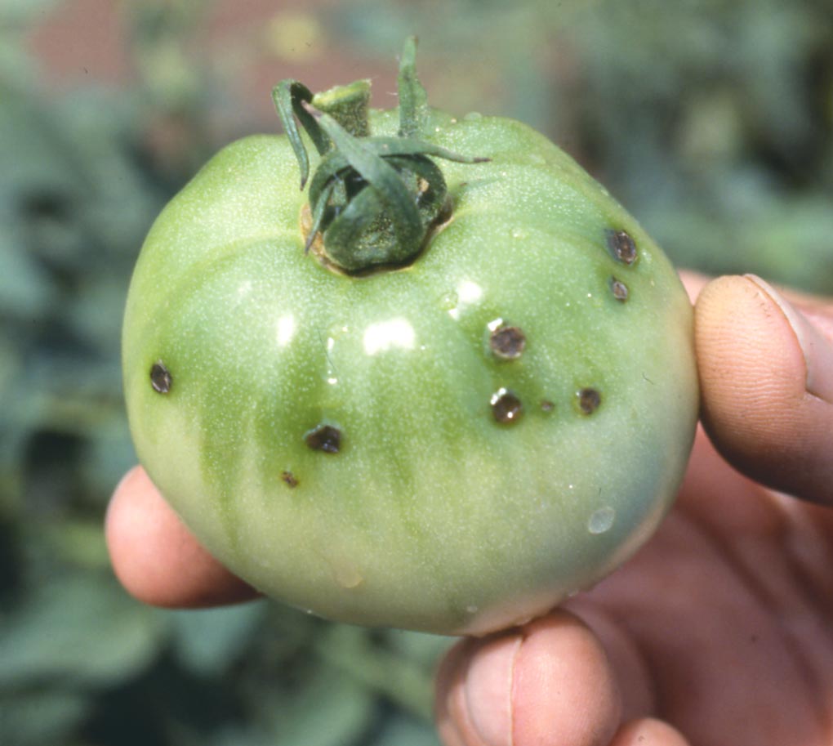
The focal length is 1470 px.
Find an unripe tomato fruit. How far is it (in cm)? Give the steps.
Location: (411, 384)
Edges: (123, 359), (694, 409)
Span in pixels = sqrt((694 - 123)^2 + (409 - 359)^2) = 573 px
True span ≈ 6.7 cm
Depth = focal length * true span / span in pixels = 1470 * 6.7 / 573 = 17.2 cm
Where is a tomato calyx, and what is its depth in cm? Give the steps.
Location: (367, 171)
Edges: (344, 87), (392, 266)
Span in pixels = sqrt((392 - 344)^2 + (266 - 87)^2) = 185 px
True span ≈ 2.2 cm
Depth = focal length * true span / span in pixels = 1470 * 2.2 / 185 = 17.5 cm
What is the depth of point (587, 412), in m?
0.170
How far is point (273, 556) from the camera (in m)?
0.175
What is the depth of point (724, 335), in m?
0.190
